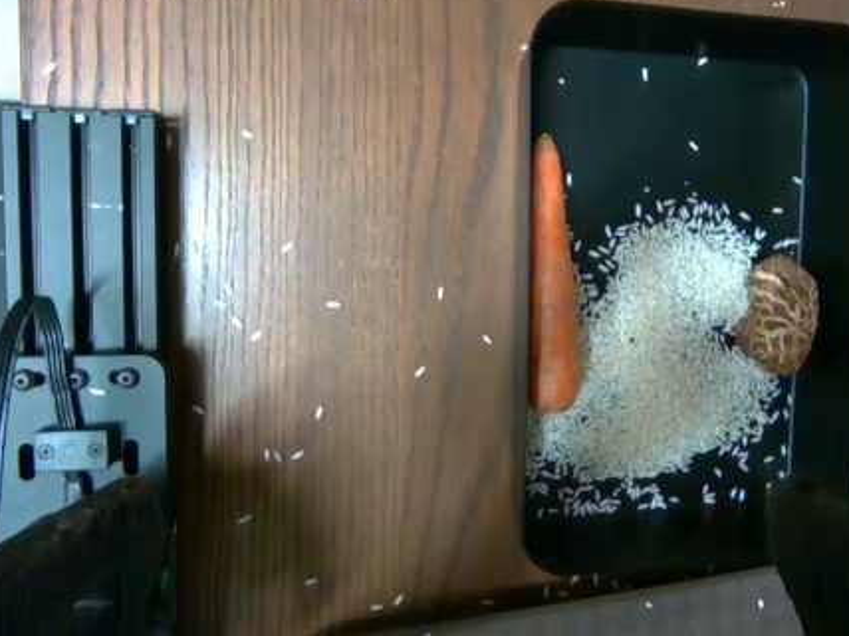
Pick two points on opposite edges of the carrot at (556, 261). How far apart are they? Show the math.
Physical size: about 12.5 cm
Endpoints: (555, 411), (557, 153)
Size in pixels = sqrt((557 - 555)^2 + (411 - 153)^2) = 258 px
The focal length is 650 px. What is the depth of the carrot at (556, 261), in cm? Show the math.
Distance from the camera = focal length * physical size / size in pixels = 650 * 12.5 / 258 = 31.5 cm
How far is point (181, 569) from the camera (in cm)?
30.9
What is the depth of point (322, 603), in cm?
32.4
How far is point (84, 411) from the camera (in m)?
0.266
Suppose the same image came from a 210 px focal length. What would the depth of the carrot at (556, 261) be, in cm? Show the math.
Distance from the camera = focal length * physical size / size in pixels = 210 * 12.5 / 258 = 10.2 cm
